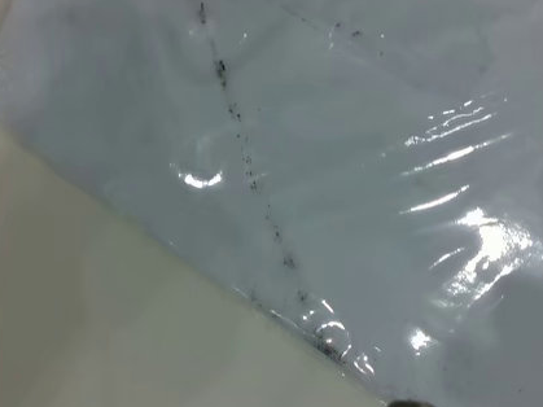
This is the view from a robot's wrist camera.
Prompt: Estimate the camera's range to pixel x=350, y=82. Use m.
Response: The camera sees pixel x=350, y=82 at a depth of 0.324 m.

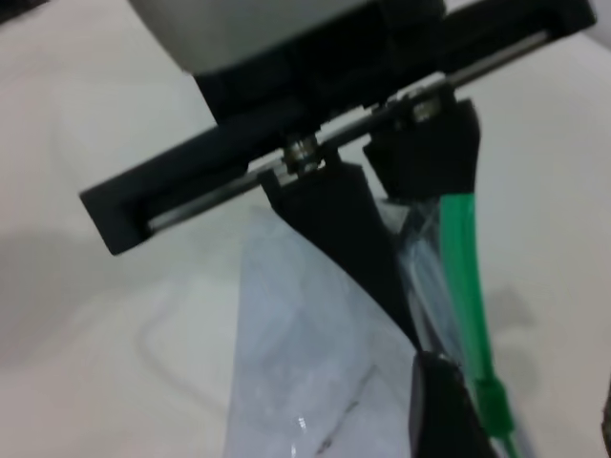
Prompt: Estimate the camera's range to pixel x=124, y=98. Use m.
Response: The camera sees pixel x=124, y=98 at a depth of 0.519 m.

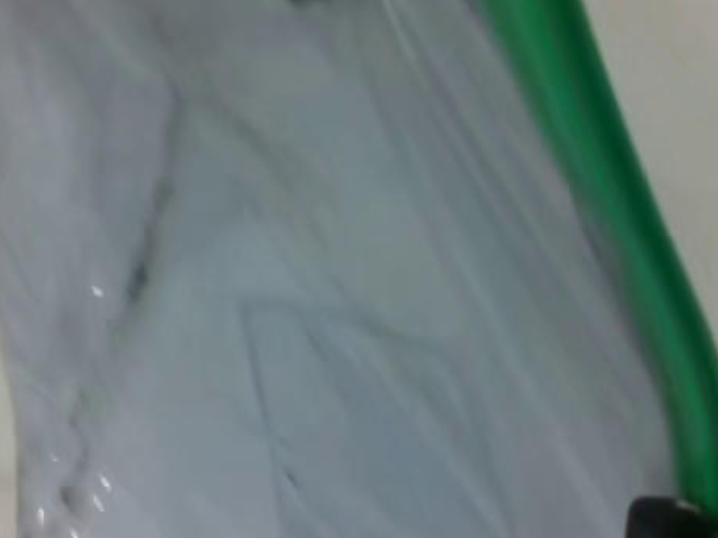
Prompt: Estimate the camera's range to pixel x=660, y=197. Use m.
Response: The camera sees pixel x=660, y=197 at a depth of 0.326 m.

